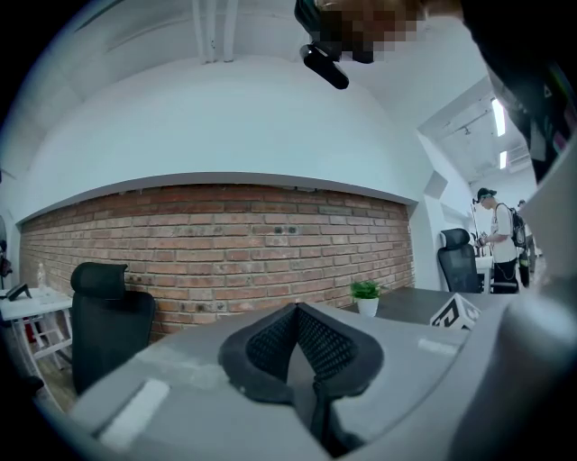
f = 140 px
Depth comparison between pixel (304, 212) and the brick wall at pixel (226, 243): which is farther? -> Pixel (304, 212) is more distant.
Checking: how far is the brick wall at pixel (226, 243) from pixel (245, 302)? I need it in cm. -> ~28.4 centimetres
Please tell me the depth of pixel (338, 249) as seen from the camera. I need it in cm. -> About 72.4 centimetres from the camera.
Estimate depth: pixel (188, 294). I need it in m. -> Depth: 0.496 metres.
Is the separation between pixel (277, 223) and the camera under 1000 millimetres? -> yes
